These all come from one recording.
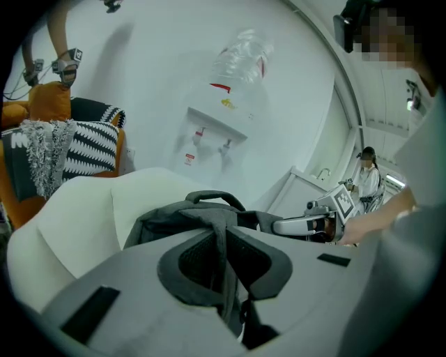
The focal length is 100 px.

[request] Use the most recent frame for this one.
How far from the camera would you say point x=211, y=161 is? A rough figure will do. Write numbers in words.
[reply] seventeen inches
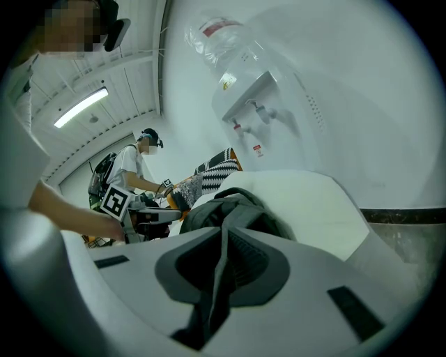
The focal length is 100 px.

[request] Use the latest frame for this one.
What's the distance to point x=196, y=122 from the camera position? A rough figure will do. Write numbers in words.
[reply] fifty-two inches
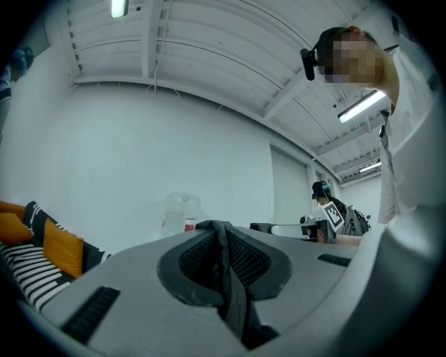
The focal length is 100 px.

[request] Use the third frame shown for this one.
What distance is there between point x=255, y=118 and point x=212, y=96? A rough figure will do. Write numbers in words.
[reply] thirty inches
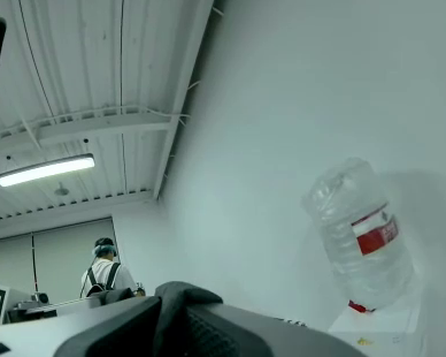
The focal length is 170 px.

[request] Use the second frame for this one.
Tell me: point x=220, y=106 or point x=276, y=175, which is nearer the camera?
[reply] point x=276, y=175
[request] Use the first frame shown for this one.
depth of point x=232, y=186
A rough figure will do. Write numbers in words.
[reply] thirty-four inches
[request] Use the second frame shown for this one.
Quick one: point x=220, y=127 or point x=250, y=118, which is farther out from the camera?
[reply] point x=220, y=127
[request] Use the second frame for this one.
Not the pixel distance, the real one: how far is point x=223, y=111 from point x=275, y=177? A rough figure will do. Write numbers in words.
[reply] twelve inches
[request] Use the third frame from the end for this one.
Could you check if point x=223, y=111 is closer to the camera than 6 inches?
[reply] no
